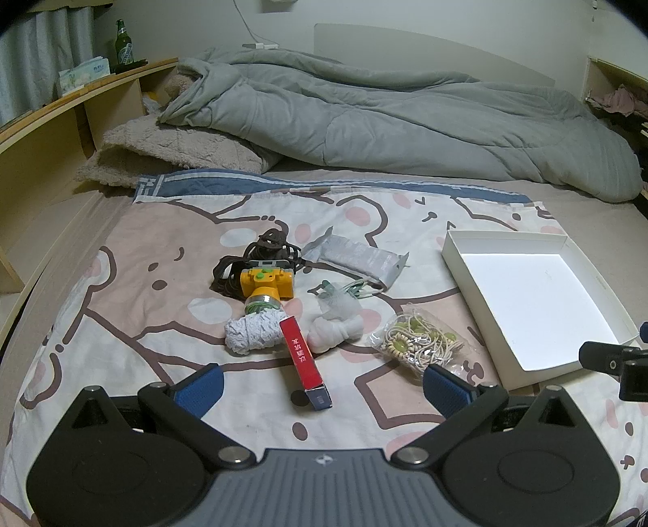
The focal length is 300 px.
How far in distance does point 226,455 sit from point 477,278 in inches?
19.05

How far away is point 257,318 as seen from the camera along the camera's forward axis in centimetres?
34.9

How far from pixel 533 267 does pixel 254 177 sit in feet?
1.988

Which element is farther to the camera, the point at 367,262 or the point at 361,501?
the point at 367,262

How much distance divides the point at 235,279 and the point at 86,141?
37.54 inches

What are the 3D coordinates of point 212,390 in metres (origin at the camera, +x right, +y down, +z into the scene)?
(-0.049, 0.042, 0.124)

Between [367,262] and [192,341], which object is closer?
[192,341]

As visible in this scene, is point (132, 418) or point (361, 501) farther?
point (132, 418)

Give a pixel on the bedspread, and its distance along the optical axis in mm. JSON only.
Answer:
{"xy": [122, 284], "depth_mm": 399}

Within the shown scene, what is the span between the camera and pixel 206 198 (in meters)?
0.568

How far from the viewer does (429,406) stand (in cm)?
30.5

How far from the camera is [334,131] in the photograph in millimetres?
675

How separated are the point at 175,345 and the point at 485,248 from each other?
520 millimetres

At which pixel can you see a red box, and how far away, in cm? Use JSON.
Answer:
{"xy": [304, 357], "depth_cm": 29.4}

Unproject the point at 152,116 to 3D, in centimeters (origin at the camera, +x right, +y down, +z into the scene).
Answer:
(-42.1, -44.4, 56.3)

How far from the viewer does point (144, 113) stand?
747 mm

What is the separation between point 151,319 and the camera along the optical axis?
0.364 metres

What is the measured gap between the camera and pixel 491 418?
0.248ft

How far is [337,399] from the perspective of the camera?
31.4 centimetres
